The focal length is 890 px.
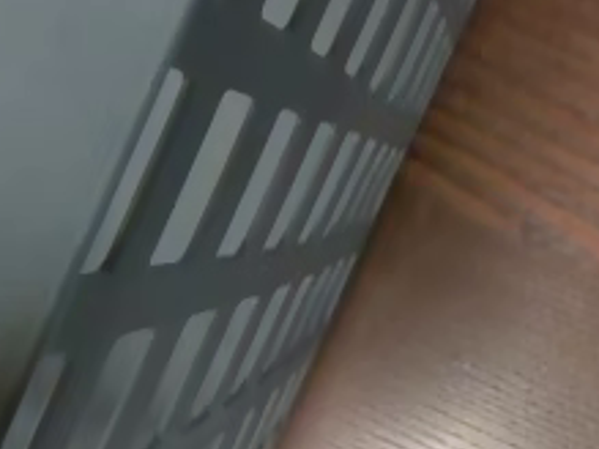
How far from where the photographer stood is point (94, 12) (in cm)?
9.3

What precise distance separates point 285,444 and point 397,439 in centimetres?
4.3

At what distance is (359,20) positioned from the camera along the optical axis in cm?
16.1

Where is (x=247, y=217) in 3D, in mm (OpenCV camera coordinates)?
(-8, -1, 152)

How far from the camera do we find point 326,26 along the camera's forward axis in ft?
0.472

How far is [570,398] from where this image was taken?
0.312 m

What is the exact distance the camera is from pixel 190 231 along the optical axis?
0.416 feet

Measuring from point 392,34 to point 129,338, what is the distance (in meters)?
0.100

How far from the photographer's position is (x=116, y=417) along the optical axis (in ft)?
0.438

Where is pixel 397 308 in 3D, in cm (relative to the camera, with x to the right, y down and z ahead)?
(3.7, 3.1, 33.3)

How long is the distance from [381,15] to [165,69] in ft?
0.296

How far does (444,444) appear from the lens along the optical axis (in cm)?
32.7

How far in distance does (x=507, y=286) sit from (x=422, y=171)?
0.053 metres

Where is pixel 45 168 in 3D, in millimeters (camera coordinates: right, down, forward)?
(-23, -5, 94)

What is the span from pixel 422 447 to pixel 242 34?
0.248m

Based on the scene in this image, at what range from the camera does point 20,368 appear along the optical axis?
3.69 inches

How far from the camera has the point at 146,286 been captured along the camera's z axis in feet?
0.395
